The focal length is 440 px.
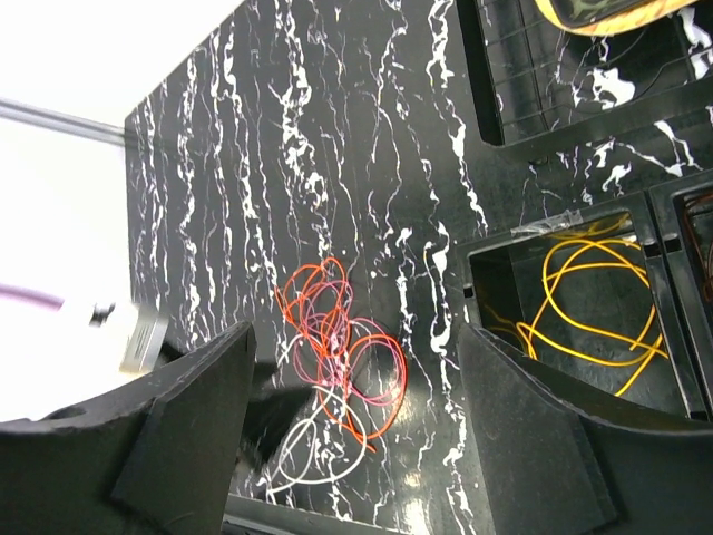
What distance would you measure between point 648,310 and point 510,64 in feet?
0.749

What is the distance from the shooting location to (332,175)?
50.2cm

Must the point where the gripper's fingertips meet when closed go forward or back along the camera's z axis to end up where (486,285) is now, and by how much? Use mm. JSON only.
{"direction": "forward", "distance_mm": 164}

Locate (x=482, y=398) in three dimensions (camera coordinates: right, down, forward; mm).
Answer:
(33, 34, 119)

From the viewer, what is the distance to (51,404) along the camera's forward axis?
77.1 centimetres

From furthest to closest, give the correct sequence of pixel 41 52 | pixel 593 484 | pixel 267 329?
pixel 41 52, pixel 267 329, pixel 593 484

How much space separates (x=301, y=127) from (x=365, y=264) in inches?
8.00

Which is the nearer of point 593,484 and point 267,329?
point 593,484

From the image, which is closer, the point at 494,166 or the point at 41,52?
the point at 494,166

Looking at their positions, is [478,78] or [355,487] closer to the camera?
[478,78]

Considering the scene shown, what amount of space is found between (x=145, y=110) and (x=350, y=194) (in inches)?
22.75

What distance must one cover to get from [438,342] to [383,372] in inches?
2.86

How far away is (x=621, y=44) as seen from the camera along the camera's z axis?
12.48 inches

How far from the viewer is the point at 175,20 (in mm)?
660

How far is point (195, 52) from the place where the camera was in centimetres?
72.0

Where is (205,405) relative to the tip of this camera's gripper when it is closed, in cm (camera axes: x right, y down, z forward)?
(-3.4, 1.1, -4.9)

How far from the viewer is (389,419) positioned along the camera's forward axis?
43.8 centimetres

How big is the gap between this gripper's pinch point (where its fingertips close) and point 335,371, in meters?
0.351

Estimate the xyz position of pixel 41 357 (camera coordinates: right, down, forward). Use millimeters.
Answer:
(-571, 152, 772)

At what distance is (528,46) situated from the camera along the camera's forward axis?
0.362 metres

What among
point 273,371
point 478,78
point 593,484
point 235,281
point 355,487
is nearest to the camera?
point 593,484

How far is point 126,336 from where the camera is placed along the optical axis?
27.9 cm

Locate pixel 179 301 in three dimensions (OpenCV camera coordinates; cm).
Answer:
(-29.9, 4.8, 71.8)

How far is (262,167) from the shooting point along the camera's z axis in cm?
58.8

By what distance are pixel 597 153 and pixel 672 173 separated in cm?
5.1

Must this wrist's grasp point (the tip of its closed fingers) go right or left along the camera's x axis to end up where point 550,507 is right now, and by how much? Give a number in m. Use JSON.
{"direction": "right", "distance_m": 0.036}
